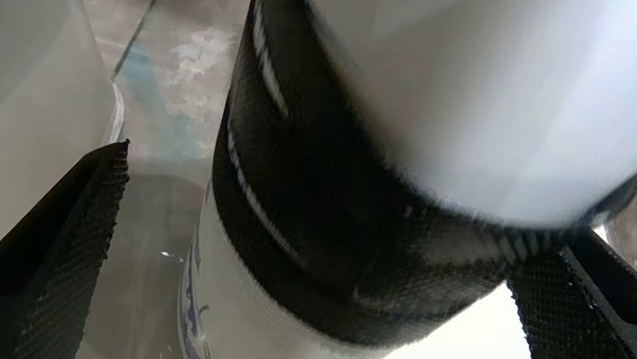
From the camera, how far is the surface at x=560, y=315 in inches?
About 3.6 inches
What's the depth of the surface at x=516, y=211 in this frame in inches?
About 2.6 inches
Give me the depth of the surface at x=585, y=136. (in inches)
About 2.3 inches
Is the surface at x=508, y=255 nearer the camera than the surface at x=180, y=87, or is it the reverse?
The surface at x=508, y=255
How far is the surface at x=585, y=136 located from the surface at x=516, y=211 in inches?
About 0.5 inches
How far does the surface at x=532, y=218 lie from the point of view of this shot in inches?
About 2.7 inches
